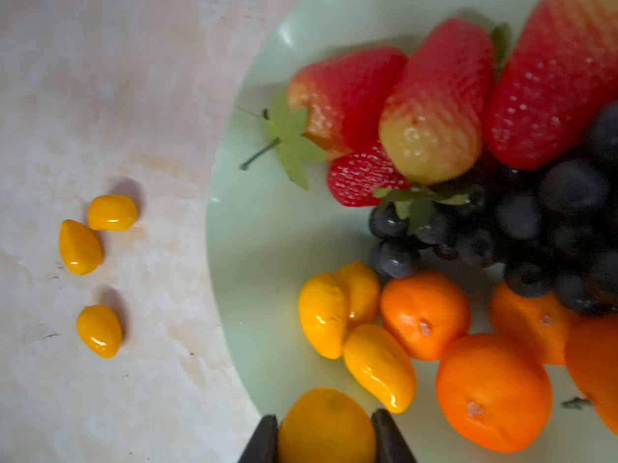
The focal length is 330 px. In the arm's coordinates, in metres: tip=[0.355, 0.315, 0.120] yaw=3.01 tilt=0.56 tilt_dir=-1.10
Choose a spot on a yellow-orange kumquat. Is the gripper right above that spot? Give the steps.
Yellow-orange kumquat: pixel (326, 453)
Spot straight below the gripper: (321, 430)
Gap right in the picture ≈ 0.006 m
Gap up in the picture ≈ 0.002 m
Picture right, in the arm's axes = (cos(yaw), sin(yaw)) = (cos(3.01), sin(3.01)) = (-0.991, 0.131)
Picture up, in the arm's axes = (-sin(yaw), cos(yaw)) = (-0.131, -0.991)
Move = gap right · picture right + gap up · picture up = 0.006 · (-0.991, 0.131) + 0.002 · (-0.131, -0.991) = (-0.006, -0.001) m
Target = tip + move = (0.355, 0.315) + (-0.006, -0.001) = (0.349, 0.314) m
Distance to move = √((-0.006)² + (-0.001)²) = 0.006 m
Lined up (within 0.02 m)? 0.006 < 0.02, so yes
